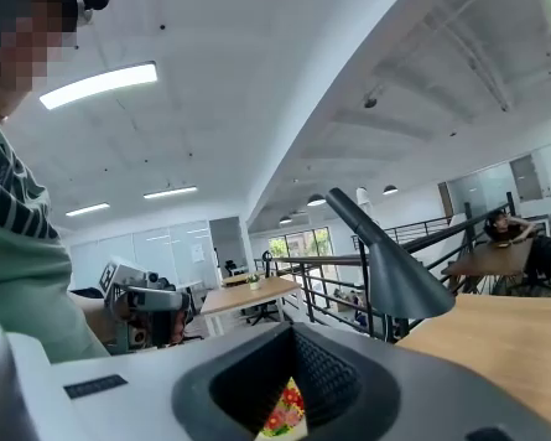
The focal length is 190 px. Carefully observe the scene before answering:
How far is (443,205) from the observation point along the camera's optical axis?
4.423m

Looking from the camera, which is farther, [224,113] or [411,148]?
[411,148]

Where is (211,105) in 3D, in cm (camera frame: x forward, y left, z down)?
(286.4, 109.8, -192.0)

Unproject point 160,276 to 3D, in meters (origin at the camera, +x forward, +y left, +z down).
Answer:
(4.446, 3.047, 1.426)

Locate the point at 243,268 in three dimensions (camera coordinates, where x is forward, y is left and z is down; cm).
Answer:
(532.8, 94.9, 137.5)

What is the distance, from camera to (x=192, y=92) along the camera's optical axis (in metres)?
2.476

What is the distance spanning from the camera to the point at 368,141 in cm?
456.4

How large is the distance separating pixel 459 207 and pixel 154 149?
8.384 meters

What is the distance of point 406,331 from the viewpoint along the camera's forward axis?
95.5cm

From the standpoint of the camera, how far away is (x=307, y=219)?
6.890m

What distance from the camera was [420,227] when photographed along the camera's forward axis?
5.128 metres

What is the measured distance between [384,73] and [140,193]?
6.152 meters

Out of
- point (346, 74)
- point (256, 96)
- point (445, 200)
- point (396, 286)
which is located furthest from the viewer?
point (445, 200)

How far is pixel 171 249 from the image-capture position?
4687 millimetres

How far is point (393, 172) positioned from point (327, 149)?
3063 millimetres

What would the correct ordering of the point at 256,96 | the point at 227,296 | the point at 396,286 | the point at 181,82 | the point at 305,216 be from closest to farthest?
1. the point at 396,286
2. the point at 227,296
3. the point at 181,82
4. the point at 256,96
5. the point at 305,216

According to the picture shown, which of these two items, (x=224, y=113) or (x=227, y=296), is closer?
(x=227, y=296)

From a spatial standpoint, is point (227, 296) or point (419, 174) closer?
point (227, 296)

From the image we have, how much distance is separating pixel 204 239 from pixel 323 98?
464.0 cm

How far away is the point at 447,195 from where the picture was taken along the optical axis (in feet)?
14.751

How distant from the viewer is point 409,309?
21.3cm

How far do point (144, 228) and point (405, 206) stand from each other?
8.151 metres

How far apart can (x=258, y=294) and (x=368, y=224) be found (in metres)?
1.613
